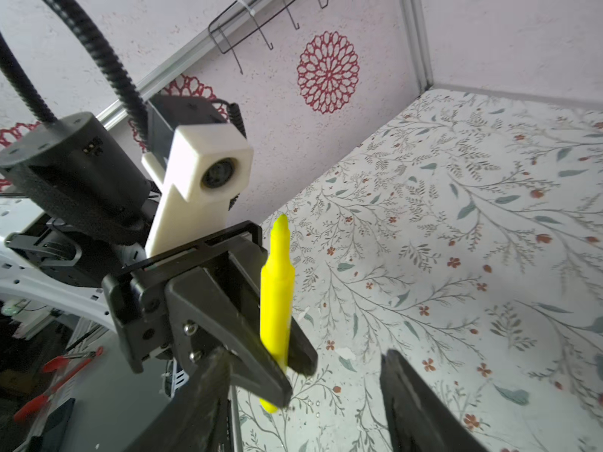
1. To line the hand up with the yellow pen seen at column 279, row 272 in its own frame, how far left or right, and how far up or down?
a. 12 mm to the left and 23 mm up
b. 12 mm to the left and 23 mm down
a
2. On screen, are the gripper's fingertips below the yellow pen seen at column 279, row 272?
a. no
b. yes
b
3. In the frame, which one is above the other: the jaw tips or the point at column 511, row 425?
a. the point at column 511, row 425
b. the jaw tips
b
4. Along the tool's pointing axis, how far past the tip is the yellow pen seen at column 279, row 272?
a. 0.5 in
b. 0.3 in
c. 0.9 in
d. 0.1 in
c
